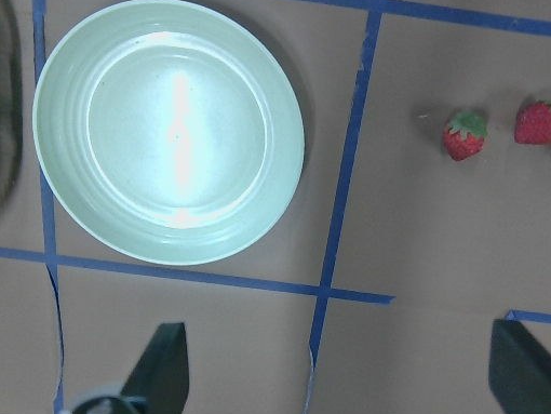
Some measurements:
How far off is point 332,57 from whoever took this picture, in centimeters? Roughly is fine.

37 cm

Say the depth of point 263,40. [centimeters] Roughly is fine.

36 cm

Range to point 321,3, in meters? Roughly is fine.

0.35 m

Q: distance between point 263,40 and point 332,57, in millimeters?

51 mm

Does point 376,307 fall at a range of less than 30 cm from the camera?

no

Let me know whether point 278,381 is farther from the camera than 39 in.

no

